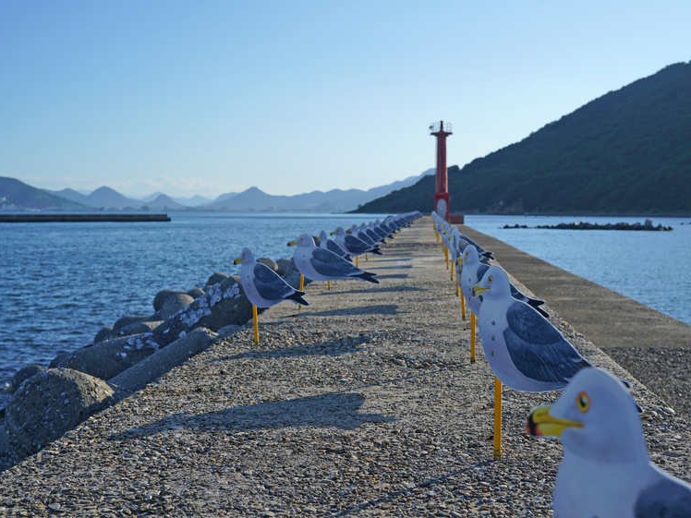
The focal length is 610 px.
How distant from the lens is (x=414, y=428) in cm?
613

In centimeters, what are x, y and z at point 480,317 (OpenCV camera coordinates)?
(117, 51, 526)

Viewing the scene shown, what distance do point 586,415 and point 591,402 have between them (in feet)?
0.21

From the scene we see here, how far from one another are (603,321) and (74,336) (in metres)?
16.6

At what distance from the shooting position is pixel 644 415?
20.9 ft

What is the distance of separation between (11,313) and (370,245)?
52.9ft

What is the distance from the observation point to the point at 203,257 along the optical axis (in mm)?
53059

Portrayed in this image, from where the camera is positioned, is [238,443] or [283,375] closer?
[238,443]

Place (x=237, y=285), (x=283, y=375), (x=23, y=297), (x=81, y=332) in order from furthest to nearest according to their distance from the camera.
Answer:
1. (x=23, y=297)
2. (x=81, y=332)
3. (x=237, y=285)
4. (x=283, y=375)

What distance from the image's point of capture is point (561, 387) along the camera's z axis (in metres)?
4.82

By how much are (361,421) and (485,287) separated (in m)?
2.05

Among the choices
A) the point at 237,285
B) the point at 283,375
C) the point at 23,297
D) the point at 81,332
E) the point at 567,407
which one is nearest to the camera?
the point at 567,407

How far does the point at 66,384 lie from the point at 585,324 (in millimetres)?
10039

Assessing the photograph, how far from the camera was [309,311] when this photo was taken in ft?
43.2

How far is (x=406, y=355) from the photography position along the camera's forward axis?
916cm

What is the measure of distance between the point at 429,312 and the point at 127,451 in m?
8.14

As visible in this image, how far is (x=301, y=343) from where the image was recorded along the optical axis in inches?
404

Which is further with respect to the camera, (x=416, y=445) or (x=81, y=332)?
(x=81, y=332)

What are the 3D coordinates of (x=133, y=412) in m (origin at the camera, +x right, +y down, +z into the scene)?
(-2.35, 1.70, 6.81)

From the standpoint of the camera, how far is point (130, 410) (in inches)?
271

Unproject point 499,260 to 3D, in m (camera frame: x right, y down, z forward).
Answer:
(6.83, 0.09, 26.92)

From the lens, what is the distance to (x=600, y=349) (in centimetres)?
1009

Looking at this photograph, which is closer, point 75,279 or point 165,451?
point 165,451
